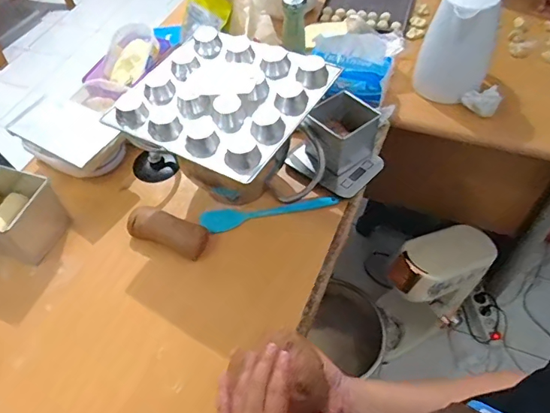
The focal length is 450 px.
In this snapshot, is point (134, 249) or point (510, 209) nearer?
point (134, 249)

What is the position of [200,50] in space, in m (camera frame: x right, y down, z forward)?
(-0.140, -0.286, 0.831)

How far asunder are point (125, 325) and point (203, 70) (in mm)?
471

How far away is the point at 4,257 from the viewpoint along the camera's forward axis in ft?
2.68

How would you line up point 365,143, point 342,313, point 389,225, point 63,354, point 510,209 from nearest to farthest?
point 63,354
point 365,143
point 342,313
point 510,209
point 389,225

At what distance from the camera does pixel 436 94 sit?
1.15 m

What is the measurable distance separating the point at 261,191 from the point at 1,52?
2.26m

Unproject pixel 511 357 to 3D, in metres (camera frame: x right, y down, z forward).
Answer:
(0.687, 0.445, 1.338)

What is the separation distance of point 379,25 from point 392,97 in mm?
308

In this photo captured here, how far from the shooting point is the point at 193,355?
693 mm

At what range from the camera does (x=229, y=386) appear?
44.7 centimetres

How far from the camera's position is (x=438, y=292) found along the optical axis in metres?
1.11

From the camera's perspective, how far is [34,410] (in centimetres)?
64.7

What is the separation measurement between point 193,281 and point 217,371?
196 millimetres

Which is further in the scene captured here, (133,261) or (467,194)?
(467,194)

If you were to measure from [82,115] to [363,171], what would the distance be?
0.59 metres

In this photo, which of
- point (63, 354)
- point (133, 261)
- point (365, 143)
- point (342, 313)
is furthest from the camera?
point (342, 313)

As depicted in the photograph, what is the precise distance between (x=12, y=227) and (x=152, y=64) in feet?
1.71

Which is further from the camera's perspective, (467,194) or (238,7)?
(467,194)

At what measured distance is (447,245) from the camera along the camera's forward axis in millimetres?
1172

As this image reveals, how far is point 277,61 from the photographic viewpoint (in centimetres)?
78.2

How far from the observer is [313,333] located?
1.44 m

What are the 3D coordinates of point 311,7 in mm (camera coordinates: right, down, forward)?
(99, -558, 1304)
